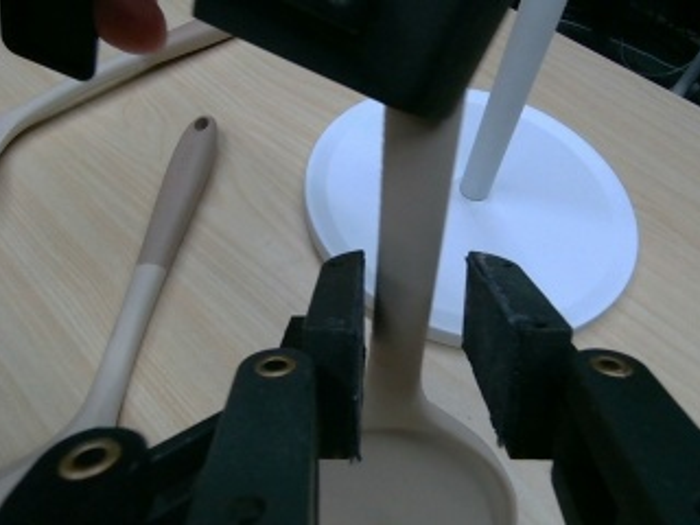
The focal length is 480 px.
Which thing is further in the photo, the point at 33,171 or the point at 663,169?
the point at 663,169

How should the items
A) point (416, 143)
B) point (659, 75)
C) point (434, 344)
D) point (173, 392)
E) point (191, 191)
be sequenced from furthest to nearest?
point (659, 75) > point (191, 191) > point (434, 344) > point (173, 392) > point (416, 143)

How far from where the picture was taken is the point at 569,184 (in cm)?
30.2

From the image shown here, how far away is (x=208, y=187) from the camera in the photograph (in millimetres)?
295

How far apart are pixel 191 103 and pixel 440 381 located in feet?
0.833

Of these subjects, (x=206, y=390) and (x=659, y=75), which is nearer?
(x=206, y=390)

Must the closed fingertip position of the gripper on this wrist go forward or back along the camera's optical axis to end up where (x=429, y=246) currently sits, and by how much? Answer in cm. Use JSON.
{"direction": "back", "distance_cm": 2.2}

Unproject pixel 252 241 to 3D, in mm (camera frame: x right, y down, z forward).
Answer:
(-55, -12, 274)

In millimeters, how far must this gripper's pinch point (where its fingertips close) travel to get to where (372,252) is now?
153

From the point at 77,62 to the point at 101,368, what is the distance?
0.456 ft

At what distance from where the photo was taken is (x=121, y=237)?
269 millimetres

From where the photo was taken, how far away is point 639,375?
0.067 metres

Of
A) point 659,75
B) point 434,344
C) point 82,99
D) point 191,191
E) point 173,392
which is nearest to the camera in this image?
point 173,392

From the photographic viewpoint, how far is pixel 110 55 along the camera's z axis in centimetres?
36.2

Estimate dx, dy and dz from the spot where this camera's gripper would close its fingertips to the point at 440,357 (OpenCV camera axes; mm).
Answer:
(32, 40, 129)

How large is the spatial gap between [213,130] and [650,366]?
0.950ft

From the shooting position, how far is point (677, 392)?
0.779ft

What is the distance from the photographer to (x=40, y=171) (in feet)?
0.959

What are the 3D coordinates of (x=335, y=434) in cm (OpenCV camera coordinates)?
(-0.2, 2.7, 7.4)

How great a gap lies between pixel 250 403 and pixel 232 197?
0.794 ft

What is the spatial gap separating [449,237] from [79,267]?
201 millimetres

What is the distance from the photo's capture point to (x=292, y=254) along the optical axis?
27.1 cm

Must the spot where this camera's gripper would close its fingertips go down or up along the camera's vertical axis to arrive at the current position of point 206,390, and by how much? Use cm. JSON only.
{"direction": "down", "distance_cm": 5.1}

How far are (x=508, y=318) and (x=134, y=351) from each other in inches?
7.83

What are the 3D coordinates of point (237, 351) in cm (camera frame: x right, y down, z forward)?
(-5.5, 4.4, 23.6)

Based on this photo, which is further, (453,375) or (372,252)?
(372,252)

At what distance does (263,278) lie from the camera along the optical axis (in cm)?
26.0
